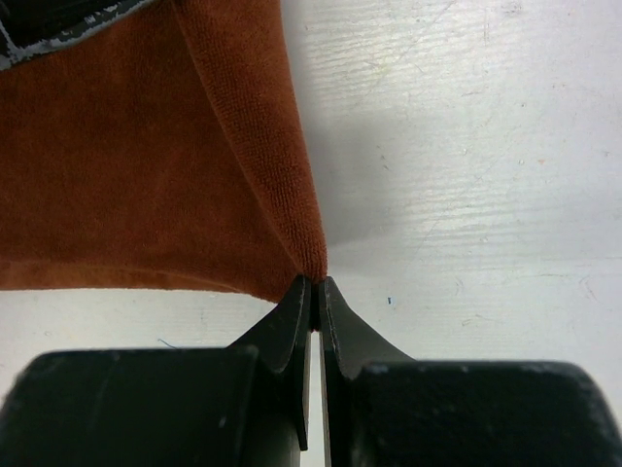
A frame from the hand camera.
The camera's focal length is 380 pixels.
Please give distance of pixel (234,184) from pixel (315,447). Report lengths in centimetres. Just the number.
17.8
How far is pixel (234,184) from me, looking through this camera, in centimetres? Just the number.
18.7
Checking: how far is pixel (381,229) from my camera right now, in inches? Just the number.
7.8
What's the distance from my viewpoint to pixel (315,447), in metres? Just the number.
0.249
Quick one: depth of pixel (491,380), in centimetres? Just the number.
3.2
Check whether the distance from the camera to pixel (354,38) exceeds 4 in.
Yes
